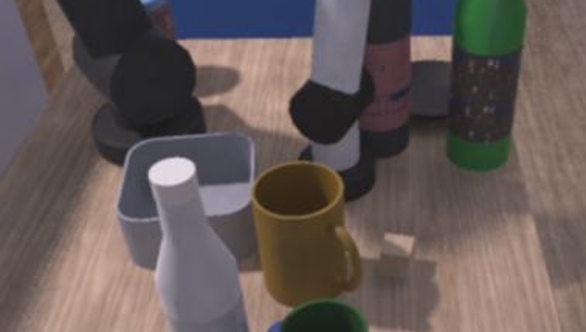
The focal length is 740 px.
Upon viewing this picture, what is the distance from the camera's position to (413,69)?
3.285 ft

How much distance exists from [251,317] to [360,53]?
0.275m

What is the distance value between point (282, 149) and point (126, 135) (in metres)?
0.183

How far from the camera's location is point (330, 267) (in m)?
0.673

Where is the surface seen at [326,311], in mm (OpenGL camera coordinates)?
(26, -114, -573)

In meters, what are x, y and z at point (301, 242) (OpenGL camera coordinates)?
(0.008, -0.067, -0.643)

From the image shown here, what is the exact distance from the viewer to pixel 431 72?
0.999 m

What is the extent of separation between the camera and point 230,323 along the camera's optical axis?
0.553 m

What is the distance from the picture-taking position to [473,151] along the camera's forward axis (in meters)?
0.825

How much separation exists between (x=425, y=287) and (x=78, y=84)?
607 mm

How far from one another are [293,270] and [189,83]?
12.04 inches

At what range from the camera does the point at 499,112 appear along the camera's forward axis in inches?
31.23

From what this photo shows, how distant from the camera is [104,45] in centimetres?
82.4

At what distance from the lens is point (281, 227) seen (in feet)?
2.085
